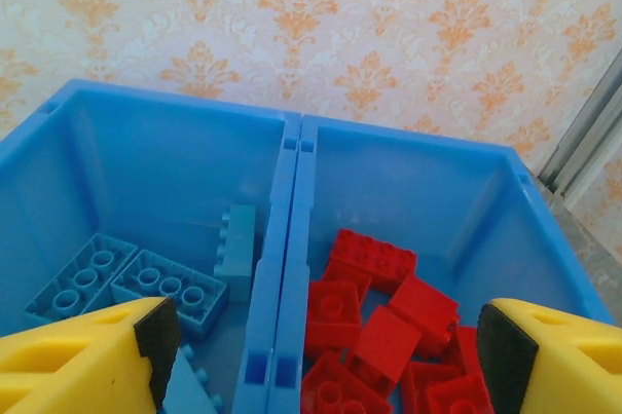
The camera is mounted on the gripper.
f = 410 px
**Assuming x increases rightward, does the blue bin at x=460, y=202 have a smaller x-coordinate than the image's centre pixel?**
no

**To move the red lego at x=377, y=360 onto the spot of the blue brick at x=151, y=274 by the shortest path, which way does it go in the image, right or left?**
left

**To come at the blue brick at x=151, y=274 from its side facing away from the gripper, should you approach it from its right or left, in the camera's view?**
left

**Would the right arm have the shorter reach to the blue bin at x=460, y=202, if arms stood at the photo's left and right edges?**
yes

